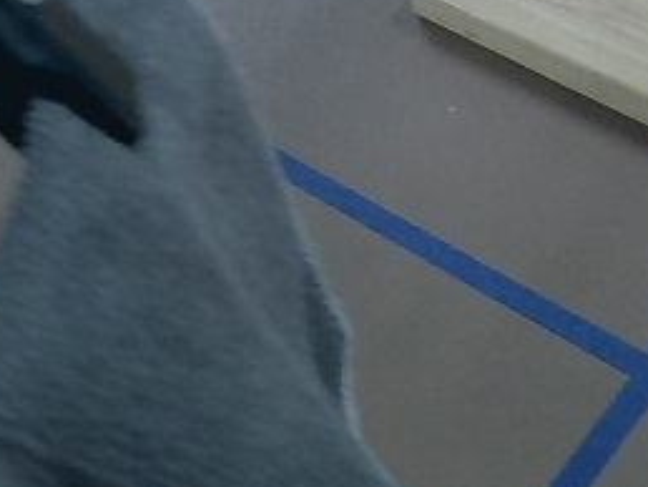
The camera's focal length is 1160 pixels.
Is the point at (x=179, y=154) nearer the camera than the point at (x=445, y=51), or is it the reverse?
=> The point at (x=179, y=154).
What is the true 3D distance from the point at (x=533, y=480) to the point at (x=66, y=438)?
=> Approx. 22 cm.
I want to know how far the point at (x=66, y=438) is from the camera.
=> Approx. 18 cm.
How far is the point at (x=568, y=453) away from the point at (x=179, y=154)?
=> Approx. 23 cm.
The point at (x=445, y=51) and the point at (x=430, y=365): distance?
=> Approx. 14 cm.
